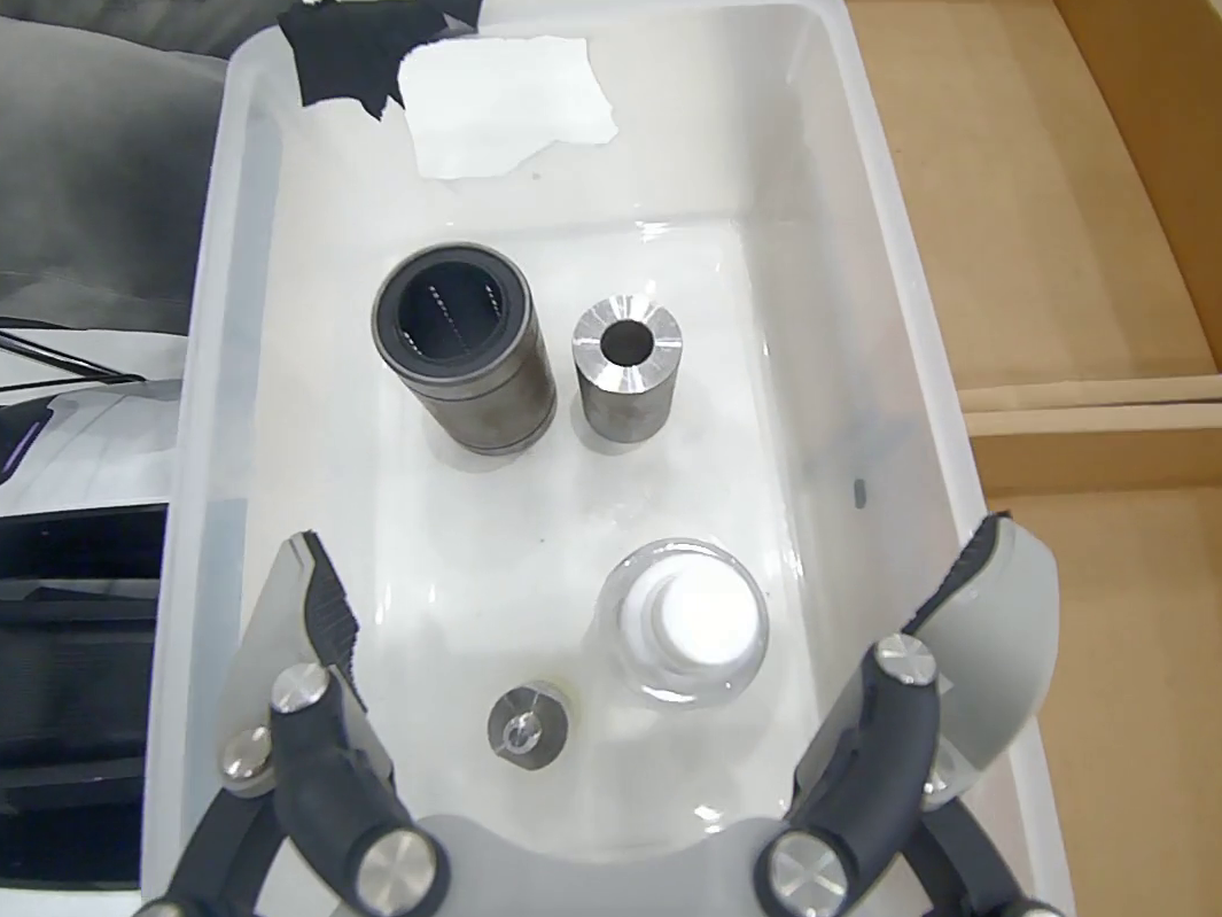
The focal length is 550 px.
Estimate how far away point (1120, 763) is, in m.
0.197
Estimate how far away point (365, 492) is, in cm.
23.1
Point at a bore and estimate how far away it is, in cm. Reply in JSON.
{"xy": [625, 355], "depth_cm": 19.9}
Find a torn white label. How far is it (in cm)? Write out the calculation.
Location: (503, 103)
Opposite edges: (407, 123), (596, 78)
Span in pixels = sqrt((596 - 407)^2 + (123 - 78)^2) = 194 px
Actual span ≈ 7.2 cm
Depth = focal length * actual span / span in pixels = 550 * 7.2 / 194 = 20.4 cm
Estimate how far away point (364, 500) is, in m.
0.230
